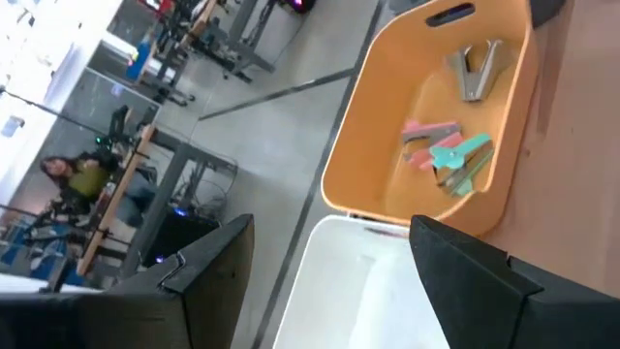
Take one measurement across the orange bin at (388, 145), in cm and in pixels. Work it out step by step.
Physical size ≈ 15.2 cm
Edge pixels: (354, 87), (524, 128)
Size in pixels = √((524 - 354)² + (128 - 87)²) = 175 px
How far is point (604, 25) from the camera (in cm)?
23.7
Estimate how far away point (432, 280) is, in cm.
9.1
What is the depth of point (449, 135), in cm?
28.8
